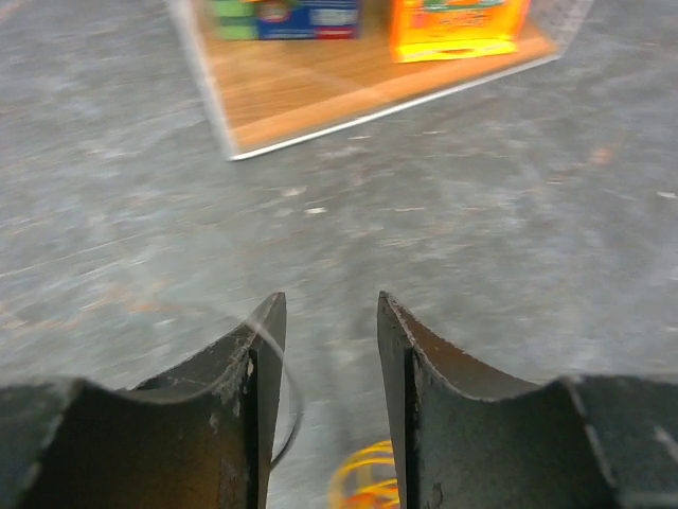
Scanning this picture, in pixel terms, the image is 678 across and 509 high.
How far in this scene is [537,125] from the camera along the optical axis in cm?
33.7

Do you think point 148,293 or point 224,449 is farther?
point 148,293

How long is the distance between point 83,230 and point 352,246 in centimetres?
19.6

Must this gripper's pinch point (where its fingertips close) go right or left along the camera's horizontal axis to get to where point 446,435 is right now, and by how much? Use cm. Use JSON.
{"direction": "right", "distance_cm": 1.9}

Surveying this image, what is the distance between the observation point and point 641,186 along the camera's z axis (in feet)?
1.025

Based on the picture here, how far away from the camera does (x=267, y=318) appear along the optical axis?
120 millimetres

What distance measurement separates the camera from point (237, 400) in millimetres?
77

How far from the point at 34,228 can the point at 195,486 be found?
1.037ft

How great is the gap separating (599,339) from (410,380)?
23.2cm

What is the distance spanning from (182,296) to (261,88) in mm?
181

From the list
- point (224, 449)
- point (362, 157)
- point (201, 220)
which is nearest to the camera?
point (224, 449)

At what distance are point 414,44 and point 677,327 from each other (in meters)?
0.286

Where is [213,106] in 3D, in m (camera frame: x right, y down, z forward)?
(-0.102, -0.122, 0.340)

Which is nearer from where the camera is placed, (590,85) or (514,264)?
(514,264)

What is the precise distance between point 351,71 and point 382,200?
0.123 meters

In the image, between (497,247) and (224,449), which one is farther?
(497,247)

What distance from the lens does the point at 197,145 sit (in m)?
0.331

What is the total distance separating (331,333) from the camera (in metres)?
0.267

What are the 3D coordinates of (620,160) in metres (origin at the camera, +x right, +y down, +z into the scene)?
(0.223, -0.074, 0.323)

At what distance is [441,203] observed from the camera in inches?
12.08

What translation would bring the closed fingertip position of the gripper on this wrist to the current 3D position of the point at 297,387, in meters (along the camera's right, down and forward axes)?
(-0.022, 0.063, 0.104)

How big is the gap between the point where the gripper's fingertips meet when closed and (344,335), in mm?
121

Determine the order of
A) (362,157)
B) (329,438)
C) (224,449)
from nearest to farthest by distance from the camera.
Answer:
(224,449), (329,438), (362,157)

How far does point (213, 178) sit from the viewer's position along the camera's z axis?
1.041ft

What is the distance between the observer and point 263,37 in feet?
1.179

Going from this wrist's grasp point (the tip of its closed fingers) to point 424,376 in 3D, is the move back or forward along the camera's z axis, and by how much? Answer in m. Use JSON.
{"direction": "back", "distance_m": 0.070}

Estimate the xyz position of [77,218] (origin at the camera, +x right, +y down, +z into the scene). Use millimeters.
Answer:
(-191, -27, 303)
